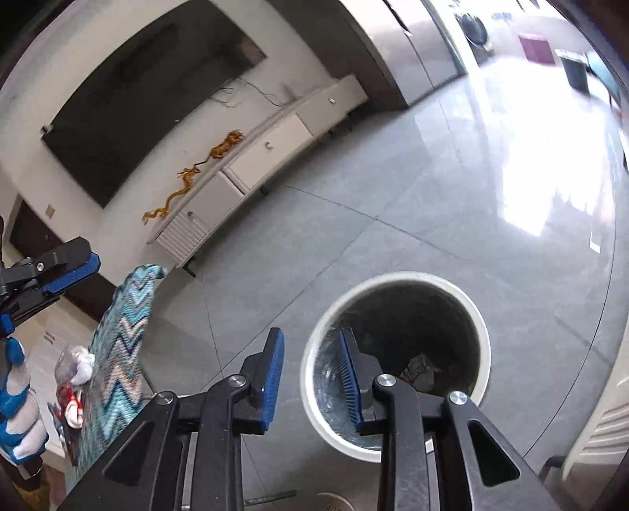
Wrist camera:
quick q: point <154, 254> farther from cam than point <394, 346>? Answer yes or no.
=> Yes.
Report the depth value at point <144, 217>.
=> 128.5 cm.
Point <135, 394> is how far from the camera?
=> 20.7 cm.
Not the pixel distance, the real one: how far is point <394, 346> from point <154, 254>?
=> 173.8 cm.
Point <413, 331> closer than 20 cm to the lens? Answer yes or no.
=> No.
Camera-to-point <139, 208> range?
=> 132.5 cm.
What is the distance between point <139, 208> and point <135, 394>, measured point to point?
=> 159.5 cm.
